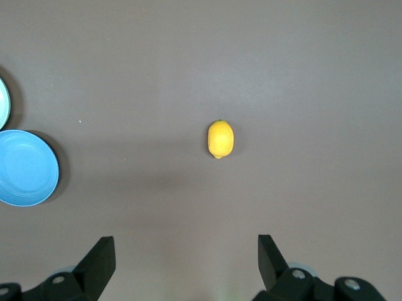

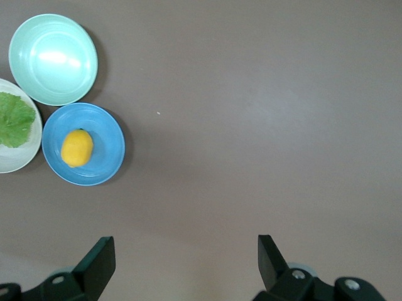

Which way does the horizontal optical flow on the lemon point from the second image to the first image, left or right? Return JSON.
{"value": "right"}
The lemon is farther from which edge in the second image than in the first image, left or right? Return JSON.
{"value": "right"}
